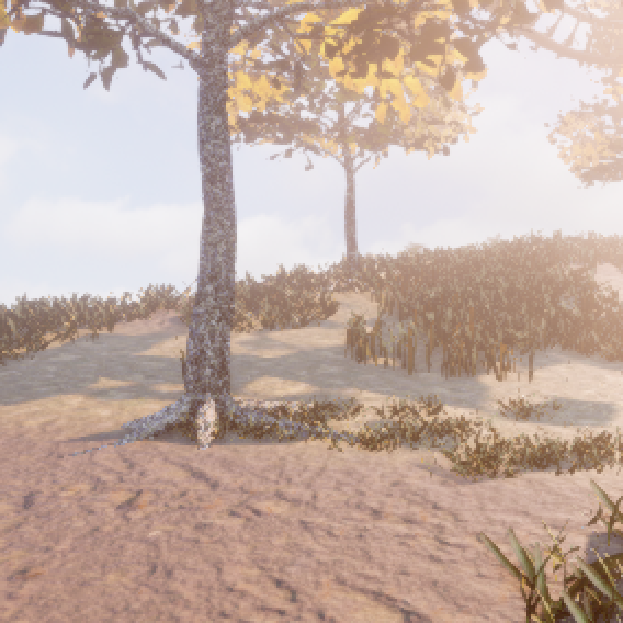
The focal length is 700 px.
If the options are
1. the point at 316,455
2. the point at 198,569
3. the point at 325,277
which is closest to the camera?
the point at 198,569

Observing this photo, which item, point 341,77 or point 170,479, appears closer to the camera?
point 170,479

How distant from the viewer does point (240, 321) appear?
75.6ft

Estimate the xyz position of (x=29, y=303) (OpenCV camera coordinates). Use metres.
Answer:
(-8.83, 0.04, 25.00)

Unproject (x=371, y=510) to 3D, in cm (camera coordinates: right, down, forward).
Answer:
(72, 238, 811)

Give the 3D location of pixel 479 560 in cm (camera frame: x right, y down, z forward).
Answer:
(165, 246, 648)

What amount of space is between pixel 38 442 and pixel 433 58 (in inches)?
506

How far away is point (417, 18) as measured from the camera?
51.1 ft

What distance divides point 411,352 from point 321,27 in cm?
780

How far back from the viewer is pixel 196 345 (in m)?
12.9

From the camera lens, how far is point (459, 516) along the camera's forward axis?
776cm

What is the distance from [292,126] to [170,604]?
24833mm

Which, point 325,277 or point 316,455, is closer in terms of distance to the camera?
point 316,455

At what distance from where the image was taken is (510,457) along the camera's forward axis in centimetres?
1020

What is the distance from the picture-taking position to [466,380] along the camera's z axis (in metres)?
16.0

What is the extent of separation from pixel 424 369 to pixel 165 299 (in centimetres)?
1258

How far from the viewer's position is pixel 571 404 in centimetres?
1355

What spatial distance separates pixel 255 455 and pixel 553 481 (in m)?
4.48

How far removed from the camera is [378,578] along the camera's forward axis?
6185mm

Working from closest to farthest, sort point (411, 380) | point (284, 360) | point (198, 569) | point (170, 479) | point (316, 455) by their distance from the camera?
point (198, 569)
point (170, 479)
point (316, 455)
point (411, 380)
point (284, 360)

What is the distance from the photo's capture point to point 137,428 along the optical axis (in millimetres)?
11958

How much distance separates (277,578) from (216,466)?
13.3 ft

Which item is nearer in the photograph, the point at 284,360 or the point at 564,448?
the point at 564,448
